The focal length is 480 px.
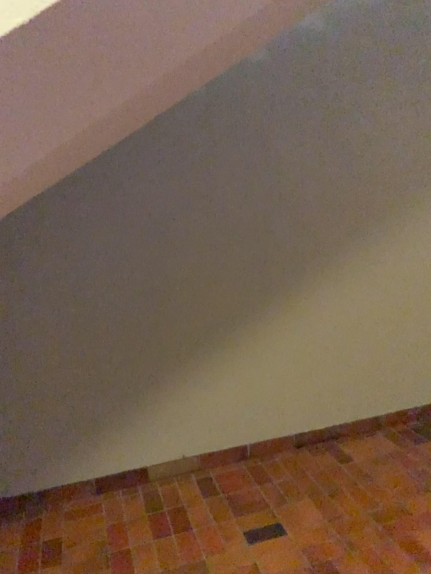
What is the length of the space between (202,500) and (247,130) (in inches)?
78.4

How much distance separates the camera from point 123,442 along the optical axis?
271 centimetres

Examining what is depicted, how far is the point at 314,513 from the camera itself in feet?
7.81

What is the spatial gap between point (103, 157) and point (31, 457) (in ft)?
5.38

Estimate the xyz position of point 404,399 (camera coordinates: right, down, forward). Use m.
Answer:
(1.26, 0.79, 3.20)

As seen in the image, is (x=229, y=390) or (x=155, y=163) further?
(x=229, y=390)

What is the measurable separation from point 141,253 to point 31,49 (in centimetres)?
177

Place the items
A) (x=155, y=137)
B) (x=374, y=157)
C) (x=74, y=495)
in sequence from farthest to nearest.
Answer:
(x=374, y=157) > (x=74, y=495) > (x=155, y=137)

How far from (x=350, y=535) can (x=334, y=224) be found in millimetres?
1644

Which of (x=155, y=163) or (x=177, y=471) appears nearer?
(x=155, y=163)

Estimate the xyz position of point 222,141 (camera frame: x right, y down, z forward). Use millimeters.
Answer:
(41, -749, 2580)

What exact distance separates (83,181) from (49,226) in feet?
0.92

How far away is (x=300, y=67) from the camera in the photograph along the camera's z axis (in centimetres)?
262

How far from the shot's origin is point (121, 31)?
911mm

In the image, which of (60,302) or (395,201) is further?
(395,201)

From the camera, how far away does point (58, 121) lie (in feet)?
3.36

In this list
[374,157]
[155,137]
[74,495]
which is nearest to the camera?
[155,137]

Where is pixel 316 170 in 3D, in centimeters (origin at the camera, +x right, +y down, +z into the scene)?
(59, -63, 276)

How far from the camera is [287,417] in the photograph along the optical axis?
9.75 ft

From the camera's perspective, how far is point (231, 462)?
284cm

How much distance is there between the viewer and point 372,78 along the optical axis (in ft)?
9.07

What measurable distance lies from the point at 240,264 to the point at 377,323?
3.27 ft

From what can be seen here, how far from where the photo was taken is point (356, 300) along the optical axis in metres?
2.97
